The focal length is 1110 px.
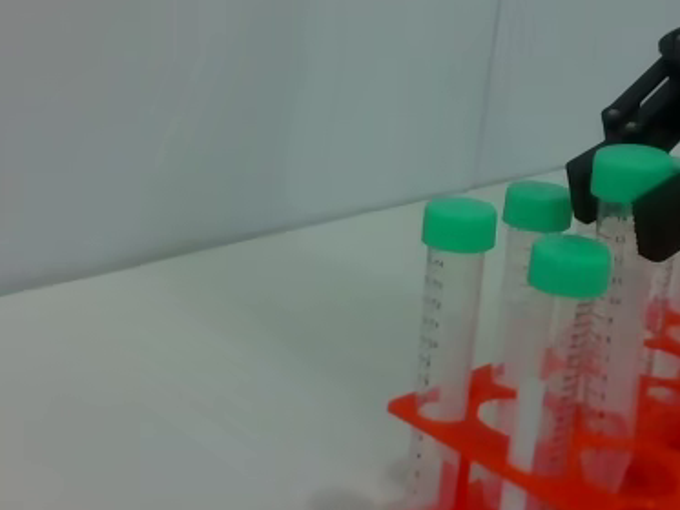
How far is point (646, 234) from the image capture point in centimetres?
30.5

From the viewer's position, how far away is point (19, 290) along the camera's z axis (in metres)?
0.53

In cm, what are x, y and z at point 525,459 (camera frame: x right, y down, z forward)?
(5.1, 5.6, 30.2)

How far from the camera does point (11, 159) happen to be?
0.50 metres

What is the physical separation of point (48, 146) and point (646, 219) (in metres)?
0.30

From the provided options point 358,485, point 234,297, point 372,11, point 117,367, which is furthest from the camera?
point 372,11

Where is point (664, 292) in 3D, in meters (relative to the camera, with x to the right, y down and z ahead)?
(0.119, 0.014, 0.405)

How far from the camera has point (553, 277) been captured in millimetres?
281

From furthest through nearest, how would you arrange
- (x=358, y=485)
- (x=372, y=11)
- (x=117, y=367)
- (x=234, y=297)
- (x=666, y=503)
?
(x=372, y=11) → (x=234, y=297) → (x=117, y=367) → (x=358, y=485) → (x=666, y=503)

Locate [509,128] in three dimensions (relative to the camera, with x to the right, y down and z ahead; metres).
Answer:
(0.114, -0.086, 0.749)

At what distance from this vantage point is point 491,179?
0.75 meters

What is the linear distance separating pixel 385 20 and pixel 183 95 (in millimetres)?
143

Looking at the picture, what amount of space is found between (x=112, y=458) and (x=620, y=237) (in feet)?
0.63

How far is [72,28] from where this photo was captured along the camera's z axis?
1.646 ft

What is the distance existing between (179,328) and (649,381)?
0.699 feet

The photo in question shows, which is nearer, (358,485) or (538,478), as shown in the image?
(538,478)

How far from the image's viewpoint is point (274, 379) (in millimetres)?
459

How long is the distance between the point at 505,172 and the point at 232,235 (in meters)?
0.24

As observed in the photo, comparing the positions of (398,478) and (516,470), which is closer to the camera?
(516,470)

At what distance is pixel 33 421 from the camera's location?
41.1 centimetres

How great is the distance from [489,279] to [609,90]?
29.1cm

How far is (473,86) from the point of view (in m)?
0.71

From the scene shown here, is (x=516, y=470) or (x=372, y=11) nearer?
(x=516, y=470)
